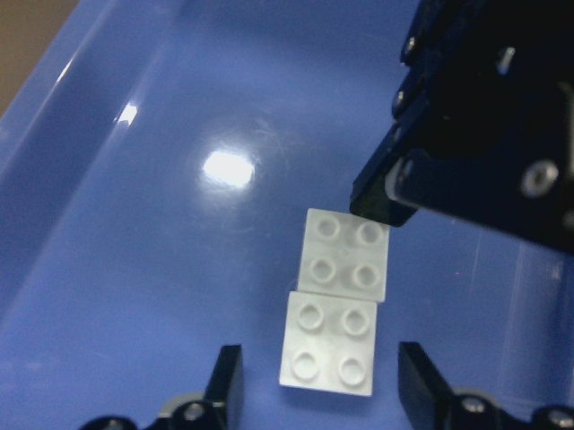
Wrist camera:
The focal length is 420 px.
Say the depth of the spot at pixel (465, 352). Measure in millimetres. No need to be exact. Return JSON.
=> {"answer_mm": 163}
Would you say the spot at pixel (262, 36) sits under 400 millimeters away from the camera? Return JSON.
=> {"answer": true}
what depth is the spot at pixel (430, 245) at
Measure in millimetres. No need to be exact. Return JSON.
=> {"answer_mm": 177}
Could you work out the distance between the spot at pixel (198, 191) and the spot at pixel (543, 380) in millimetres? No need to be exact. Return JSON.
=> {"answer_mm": 158}
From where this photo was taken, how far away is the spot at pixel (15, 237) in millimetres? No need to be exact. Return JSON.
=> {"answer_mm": 164}
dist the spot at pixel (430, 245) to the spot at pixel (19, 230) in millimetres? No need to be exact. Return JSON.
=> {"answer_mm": 167}
